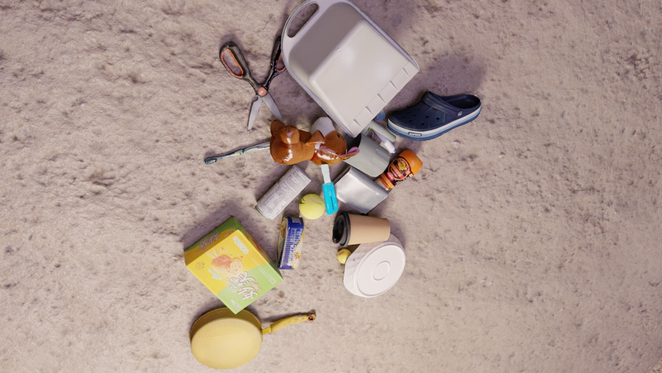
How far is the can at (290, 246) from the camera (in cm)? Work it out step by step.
Edge pixels: (292, 216), (287, 269)
True size parallel to the image plane ≈ 13.7 cm
Size in pixels = √((292 - 287)² + (269 - 216)²) = 53 px
Focal length ≈ 470 px
Depth = focal length × true size / size in pixels = 470 × 13.7 / 53 = 121.5 cm
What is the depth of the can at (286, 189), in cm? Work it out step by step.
Edge pixels: (304, 170), (261, 214)
True size parallel to the image plane ≈ 15.0 cm
Size in pixels = √((304 - 261)² + (214 - 170)²) = 62 px
Depth = focal length × true size / size in pixels = 470 × 15.0 / 62 = 113.7 cm
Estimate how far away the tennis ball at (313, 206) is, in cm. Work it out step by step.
Edge pixels: (298, 206), (325, 206)
True size parallel to the image plane ≈ 6.7 cm
Size in pixels = 325 - 298 = 27 px
Depth = focal length × true size / size in pixels = 470 × 6.7 / 27 = 116.6 cm
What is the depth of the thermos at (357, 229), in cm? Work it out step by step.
Edge pixels: (332, 227), (389, 237)
True size parallel to the image plane ≈ 15.2 cm
Size in pixels = √((389 - 332)² + (237 - 227)²) = 58 px
Depth = focal length × true size / size in pixels = 470 × 15.2 / 58 = 123.2 cm
